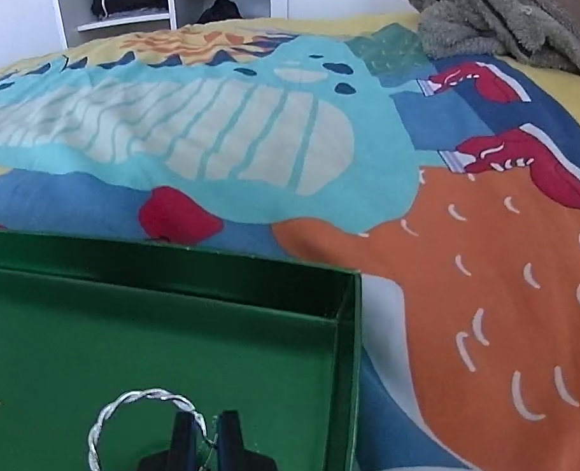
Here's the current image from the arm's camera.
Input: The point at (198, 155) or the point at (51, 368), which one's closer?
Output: The point at (51, 368)
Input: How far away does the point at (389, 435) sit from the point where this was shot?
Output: ~4.7 in
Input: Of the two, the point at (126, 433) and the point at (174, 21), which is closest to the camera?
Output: The point at (126, 433)
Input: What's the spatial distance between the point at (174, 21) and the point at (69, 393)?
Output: ~53.3 in
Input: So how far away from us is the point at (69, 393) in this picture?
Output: ~5.2 in
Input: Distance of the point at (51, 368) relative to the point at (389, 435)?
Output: ~5.6 in
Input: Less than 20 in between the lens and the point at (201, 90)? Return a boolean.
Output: True
